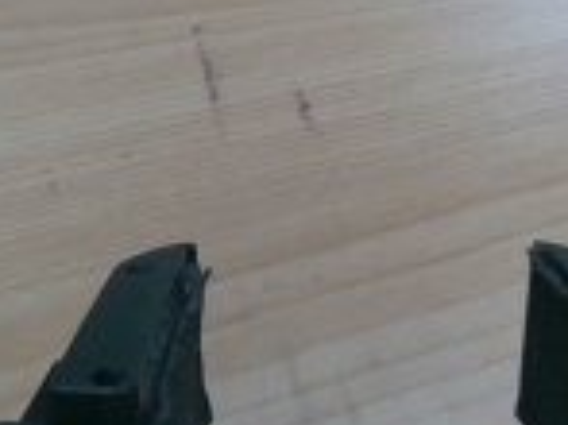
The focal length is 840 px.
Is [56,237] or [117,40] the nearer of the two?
[56,237]

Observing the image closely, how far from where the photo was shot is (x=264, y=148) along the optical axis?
20.0 cm

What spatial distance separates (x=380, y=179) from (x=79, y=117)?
77 millimetres

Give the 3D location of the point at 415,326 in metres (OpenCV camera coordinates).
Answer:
(0.026, 0.023, 0.169)

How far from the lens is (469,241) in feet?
0.593

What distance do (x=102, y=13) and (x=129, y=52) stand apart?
19 millimetres

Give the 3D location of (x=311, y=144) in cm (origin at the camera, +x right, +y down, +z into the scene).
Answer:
(0.6, -1.6, 20.0)

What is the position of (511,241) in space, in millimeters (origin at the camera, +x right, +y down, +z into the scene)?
(49, 6, 180)

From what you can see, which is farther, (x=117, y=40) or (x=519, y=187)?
(x=117, y=40)

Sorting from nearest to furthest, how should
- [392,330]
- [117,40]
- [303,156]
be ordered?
[392,330]
[303,156]
[117,40]

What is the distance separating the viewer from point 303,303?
0.174 m

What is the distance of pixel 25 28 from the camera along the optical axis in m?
0.232

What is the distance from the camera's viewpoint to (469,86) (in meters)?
0.209

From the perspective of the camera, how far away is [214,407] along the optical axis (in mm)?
161

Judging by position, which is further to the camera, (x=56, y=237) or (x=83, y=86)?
(x=83, y=86)

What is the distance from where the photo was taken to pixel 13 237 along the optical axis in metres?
0.189

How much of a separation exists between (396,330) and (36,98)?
4.38 inches

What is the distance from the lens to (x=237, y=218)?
0.188 m

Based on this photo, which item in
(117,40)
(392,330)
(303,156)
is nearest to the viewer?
(392,330)

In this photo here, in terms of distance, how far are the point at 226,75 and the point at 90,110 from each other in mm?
35

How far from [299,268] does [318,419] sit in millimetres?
35

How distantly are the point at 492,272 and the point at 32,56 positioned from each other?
13.3 centimetres

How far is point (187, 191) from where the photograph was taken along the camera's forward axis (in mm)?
194
